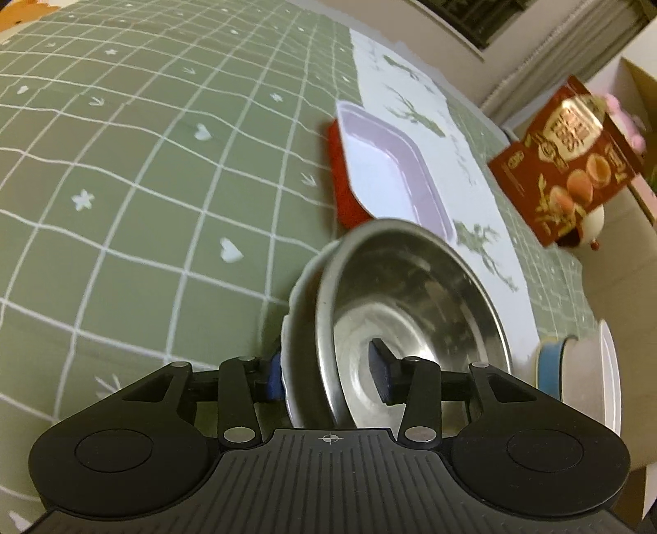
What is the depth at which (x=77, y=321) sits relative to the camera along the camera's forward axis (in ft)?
0.366

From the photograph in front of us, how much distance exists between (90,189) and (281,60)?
325 millimetres

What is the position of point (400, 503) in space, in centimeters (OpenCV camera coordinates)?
(1.2, 4.1, 4.2)

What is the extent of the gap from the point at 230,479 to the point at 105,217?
16.2 centimetres

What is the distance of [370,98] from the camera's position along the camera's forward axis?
433 millimetres

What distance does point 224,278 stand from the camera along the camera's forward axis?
16.9cm

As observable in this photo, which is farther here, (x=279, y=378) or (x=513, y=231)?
(x=513, y=231)

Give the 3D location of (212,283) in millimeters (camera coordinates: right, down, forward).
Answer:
(-66, 6, 163)

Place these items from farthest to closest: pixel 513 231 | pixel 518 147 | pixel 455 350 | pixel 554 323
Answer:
pixel 518 147
pixel 513 231
pixel 554 323
pixel 455 350

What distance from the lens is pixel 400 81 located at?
58.1 cm

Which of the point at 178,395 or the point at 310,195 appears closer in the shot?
the point at 178,395

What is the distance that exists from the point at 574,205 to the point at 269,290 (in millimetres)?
722

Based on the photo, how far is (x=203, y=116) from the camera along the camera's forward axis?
0.720 feet

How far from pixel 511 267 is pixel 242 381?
43.9 centimetres

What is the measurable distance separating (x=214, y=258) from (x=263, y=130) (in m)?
0.143

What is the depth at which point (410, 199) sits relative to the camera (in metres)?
0.322

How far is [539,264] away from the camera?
513 mm

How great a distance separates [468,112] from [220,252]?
998 millimetres

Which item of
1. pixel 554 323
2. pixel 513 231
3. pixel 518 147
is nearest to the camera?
pixel 554 323

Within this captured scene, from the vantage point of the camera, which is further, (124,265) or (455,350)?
(455,350)

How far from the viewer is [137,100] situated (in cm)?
18.9

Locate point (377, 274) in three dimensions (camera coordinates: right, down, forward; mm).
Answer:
(27, 2, 169)

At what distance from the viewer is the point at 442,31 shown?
1471 millimetres
